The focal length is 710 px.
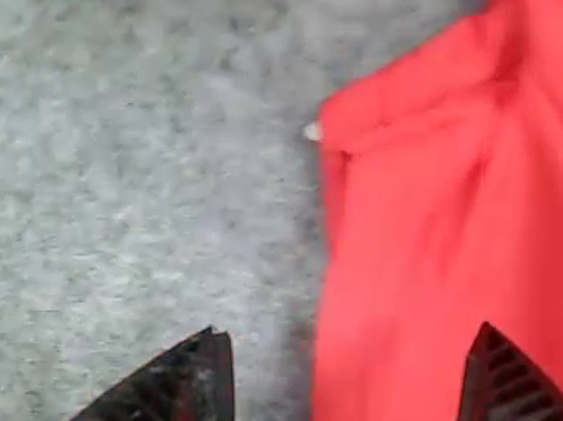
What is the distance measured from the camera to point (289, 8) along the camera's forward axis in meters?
0.13

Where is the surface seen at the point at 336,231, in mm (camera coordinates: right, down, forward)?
(11, 4, 148)

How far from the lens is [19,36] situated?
5.27 inches

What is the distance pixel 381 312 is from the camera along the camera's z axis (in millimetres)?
157

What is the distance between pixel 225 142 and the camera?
5.63 inches

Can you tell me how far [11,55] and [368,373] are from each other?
101 millimetres

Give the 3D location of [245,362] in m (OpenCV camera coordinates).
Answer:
(-0.008, 0.036, 0.163)

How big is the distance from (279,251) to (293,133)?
26 millimetres

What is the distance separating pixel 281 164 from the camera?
0.476 ft

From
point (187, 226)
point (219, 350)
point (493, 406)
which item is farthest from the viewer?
point (187, 226)

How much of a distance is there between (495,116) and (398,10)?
2.8 cm

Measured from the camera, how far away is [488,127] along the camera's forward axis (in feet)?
0.46

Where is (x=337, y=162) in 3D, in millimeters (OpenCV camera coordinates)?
(11, -10, 143)

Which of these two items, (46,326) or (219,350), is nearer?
(219,350)

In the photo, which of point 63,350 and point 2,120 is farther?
point 63,350

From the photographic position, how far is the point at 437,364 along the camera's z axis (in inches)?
6.35

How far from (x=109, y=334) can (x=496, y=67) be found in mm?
99

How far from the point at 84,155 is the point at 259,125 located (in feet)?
0.12

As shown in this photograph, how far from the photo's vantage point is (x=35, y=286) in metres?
0.15

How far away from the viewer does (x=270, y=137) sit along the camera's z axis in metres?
0.14

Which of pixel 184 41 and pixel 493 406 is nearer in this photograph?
pixel 493 406

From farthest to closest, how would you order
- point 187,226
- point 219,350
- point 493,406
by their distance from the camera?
point 187,226, point 219,350, point 493,406
